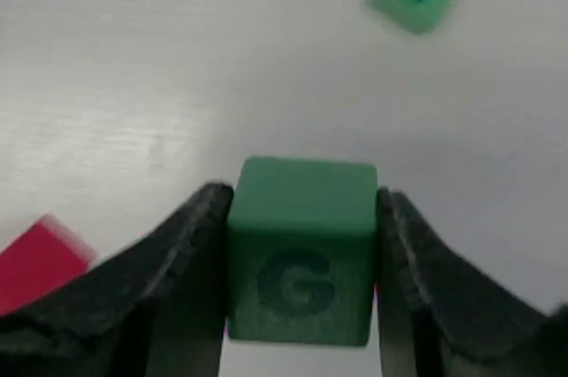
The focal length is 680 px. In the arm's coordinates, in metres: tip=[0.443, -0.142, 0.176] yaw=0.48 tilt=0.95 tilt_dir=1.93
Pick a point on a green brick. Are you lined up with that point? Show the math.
Green brick: at (302, 223)
Going straight down, the gripper lands at: (303, 203)
Offset right in the picture ≈ -0.004 m
Offset up in the picture ≈ -0.003 m
Picture right, in the arm's axes = (cos(yaw), sin(yaw)) = (cos(0.48), sin(0.48)) = (0.887, 0.462)
Picture up, in the arm's axes = (-sin(yaw), cos(yaw)) = (-0.462, 0.887)
Move = offset right * picture right + offset up * picture up = -0.004 * (0.887, 0.462) + (-0.003) * (-0.462, 0.887) = (-0.002, -0.005) m
Goal = tip + move = (0.443, -0.142) + (-0.002, -0.005) = (0.441, -0.147) m
Length of the move = sqrt((-0.002)^2 + (-0.005)^2) = 0.005 m
Lined up (within 0.02 m)? 0.005 < 0.02, so yes
